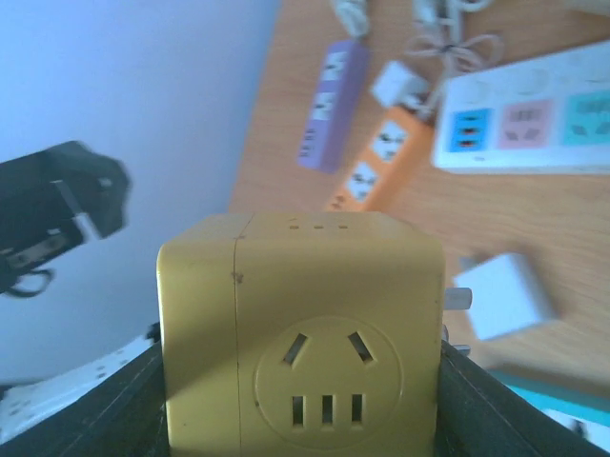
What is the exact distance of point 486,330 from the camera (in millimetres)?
265

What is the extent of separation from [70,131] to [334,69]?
449 millimetres

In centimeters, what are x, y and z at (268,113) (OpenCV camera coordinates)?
(-5.9, -19.3, 64.5)

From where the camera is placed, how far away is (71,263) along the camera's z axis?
2.202ft

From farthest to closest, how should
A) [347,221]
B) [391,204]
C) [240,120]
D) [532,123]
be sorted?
1. [240,120]
2. [391,204]
3. [532,123]
4. [347,221]

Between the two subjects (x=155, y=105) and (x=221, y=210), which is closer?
(x=155, y=105)

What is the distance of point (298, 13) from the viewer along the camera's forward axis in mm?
609

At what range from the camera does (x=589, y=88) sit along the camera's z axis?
23.2 centimetres

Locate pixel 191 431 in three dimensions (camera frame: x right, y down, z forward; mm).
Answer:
(-23, 43, 78)

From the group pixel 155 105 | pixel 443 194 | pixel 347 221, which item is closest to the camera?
pixel 347 221

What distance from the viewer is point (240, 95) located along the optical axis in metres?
0.733

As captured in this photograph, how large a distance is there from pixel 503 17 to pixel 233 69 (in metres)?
0.511

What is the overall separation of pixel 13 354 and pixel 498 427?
0.849 meters

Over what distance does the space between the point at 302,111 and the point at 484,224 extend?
13.24 inches

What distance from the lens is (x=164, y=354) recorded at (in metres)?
0.076

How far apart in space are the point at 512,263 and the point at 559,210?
51mm

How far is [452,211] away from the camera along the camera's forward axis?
332 mm

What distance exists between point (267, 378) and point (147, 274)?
74.4cm

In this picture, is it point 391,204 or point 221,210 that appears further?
point 221,210

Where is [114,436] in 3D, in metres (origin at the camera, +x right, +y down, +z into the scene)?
(-0.031, 0.035, 0.062)

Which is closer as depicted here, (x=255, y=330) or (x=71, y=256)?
(x=255, y=330)

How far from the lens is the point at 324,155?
0.457 m

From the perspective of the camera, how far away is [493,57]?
1.043 feet
